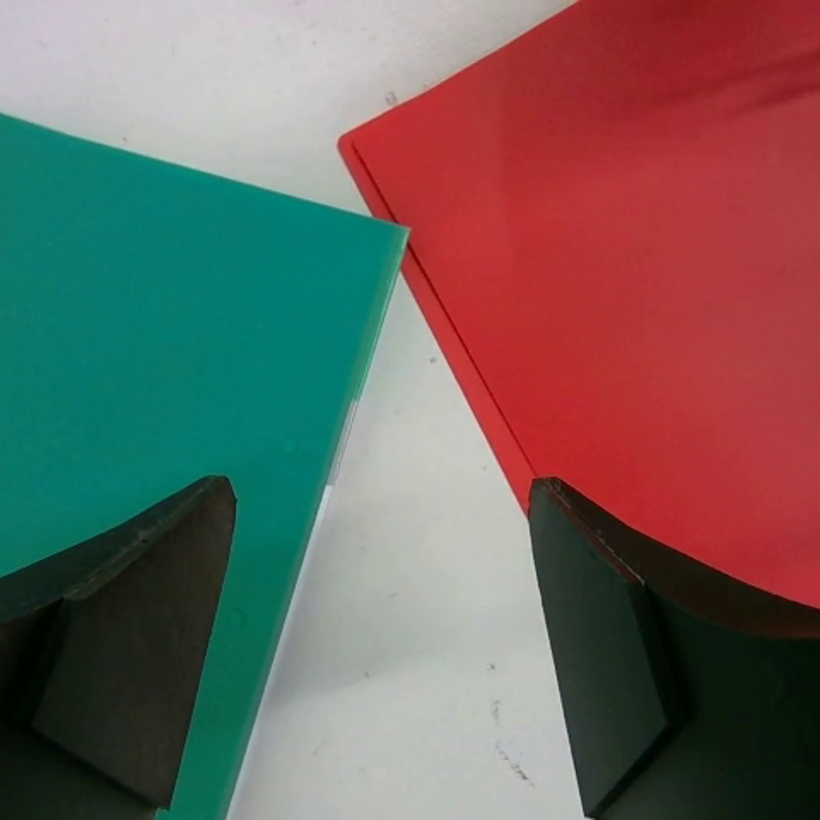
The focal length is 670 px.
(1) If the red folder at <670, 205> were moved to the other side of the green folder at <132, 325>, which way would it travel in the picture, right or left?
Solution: left
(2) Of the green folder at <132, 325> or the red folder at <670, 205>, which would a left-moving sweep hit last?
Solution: the green folder
